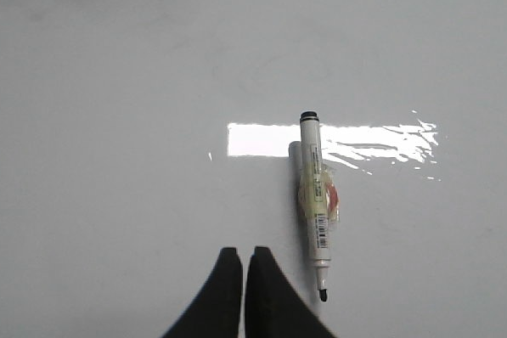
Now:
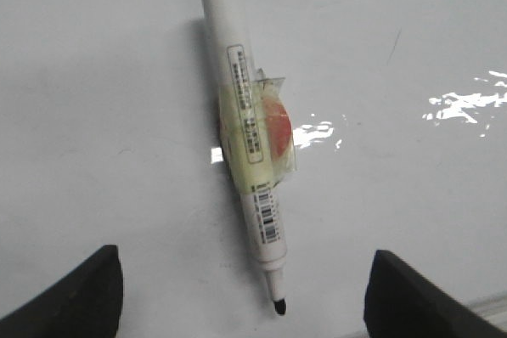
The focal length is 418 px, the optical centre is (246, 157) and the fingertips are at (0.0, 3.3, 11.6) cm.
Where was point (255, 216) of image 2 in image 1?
[314, 231]
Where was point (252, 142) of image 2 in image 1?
[318, 190]
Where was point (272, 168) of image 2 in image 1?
[326, 207]
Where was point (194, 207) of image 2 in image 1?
[276, 233]
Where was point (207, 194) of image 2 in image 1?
[285, 227]
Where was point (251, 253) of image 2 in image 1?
[309, 257]
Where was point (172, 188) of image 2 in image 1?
[266, 220]
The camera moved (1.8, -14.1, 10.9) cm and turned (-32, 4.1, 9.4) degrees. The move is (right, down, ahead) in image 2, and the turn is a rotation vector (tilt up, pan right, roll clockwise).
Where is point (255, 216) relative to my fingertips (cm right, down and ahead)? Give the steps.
Same point in image 1: (314, 231)
Lens distortion: small
Without the rotation = (314, 231) rotated by (32, -4.1, -9.4) degrees = (278, -21)
Shift in y = -21 − 216 = -237 px
Pixels from centre = -21 − 157 = -178 px
Depth = (focal length × move down − pixels from centre × move ahead) ÷ shift = (418 × (-14.1) − (-178) × 10.9) ÷ (-237) = (-5893.8 − (-1940.2)) ÷ (-237) = -3953.6 ÷ (-237) = 16.7 cm
Right of the camera = (x − centre x) × depth ÷ focal length = (255 − 246) × 16.7 ÷ 418 = 0.4 cm
Down from the camera = (y − centre y) × depth ÷ focal length = (216 − 157) × 16.7 ÷ 418 = 2.4 cm
Offset = (right, down, depth) − fingertips = (0.4, 2.4, 16.7) − (0.0, 3.3, 11.6) = (0.4, -0.9, 5.1) cm
Would the fingertips close on that exact spot? no
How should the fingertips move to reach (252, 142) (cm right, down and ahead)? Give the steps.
Same point in image 1: (318, 190)
Lens distortion: small
Without the rotation = (318, 190) rotated by (32, -4.1, -9.4) degrees = (278, -70)
Shift in y = -70 − 142 = -212 px
Pixels from centre = -70 − 157 = -227 px
Depth = (focal length × move down − pixels from centre × move ahead) ÷ shift = (418 × (-14.1) − (-227) × 10.9) ÷ (-212) = (-5893.8 − (-2474.3)) ÷ (-212) = -3419.5 ÷ (-212) = 16.1 cm
Right of the camera = (x − centre x) × depth ÷ focal length = (252 − 246) × 16.1 ÷ 418 = 0.2 cm
Down from the camera = (y − centre y) × depth ÷ focal length = (142 − 157) × 16.1 ÷ 418 = -0.6 cm
Offset = (right, down, depth) − fingertips = (0.2, -0.6, 16.1) − (0.0, 3.3, 11.6) = (0.2, -3.9, 4.5) cm
Would the fingertips close on that exact spot? no
